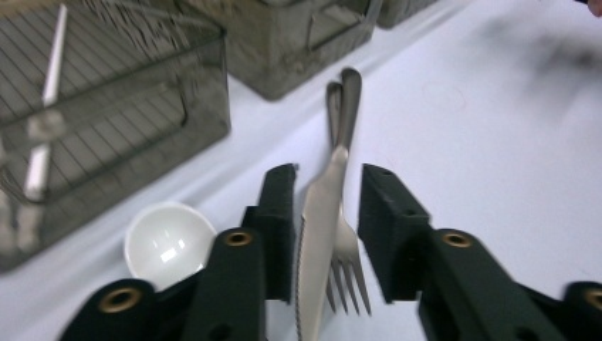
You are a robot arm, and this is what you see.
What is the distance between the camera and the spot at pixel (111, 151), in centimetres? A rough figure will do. 20 cm from the camera.
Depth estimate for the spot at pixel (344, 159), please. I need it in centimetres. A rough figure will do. Roughly 20 cm from the viewpoint.
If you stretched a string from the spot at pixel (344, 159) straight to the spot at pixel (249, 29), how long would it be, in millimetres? About 110 mm apart.
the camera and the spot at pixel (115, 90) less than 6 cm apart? no
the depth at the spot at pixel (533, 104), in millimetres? Estimated at 282 mm.
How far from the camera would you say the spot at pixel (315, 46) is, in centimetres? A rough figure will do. It's 24 cm away.
